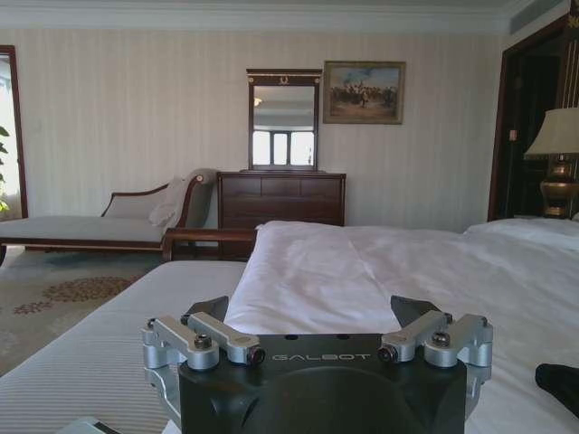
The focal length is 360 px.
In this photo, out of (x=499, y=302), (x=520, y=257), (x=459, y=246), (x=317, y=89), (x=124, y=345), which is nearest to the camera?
(x=499, y=302)

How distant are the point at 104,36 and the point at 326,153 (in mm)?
2501

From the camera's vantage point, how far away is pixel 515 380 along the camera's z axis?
43.2cm

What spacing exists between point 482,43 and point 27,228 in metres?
4.550

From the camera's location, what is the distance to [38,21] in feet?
11.478

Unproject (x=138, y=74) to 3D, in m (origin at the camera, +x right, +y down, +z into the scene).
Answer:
(-1.541, -1.490, 3.569)

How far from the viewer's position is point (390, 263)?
97.6 centimetres

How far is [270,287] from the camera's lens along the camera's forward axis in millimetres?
767

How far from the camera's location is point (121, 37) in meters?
3.524

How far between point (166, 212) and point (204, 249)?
0.649 meters

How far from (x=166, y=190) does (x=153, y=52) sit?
1.379m

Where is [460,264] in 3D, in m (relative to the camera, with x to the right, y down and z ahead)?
(0.472, 0.118, 0.994)

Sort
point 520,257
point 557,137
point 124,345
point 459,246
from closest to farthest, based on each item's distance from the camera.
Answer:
point 124,345
point 520,257
point 459,246
point 557,137

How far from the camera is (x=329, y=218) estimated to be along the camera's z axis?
10.666ft

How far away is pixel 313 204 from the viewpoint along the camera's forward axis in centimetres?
323.6

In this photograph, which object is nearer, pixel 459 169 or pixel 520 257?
pixel 520 257

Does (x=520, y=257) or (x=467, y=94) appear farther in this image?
(x=467, y=94)

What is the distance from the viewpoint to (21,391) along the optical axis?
2.235 ft

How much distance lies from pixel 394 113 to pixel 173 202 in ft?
7.618

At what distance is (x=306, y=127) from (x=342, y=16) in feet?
3.719

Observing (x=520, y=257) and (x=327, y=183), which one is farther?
(x=327, y=183)

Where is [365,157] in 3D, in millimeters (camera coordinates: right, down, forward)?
(757, -660, 3652)

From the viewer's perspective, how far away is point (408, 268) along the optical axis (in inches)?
37.23
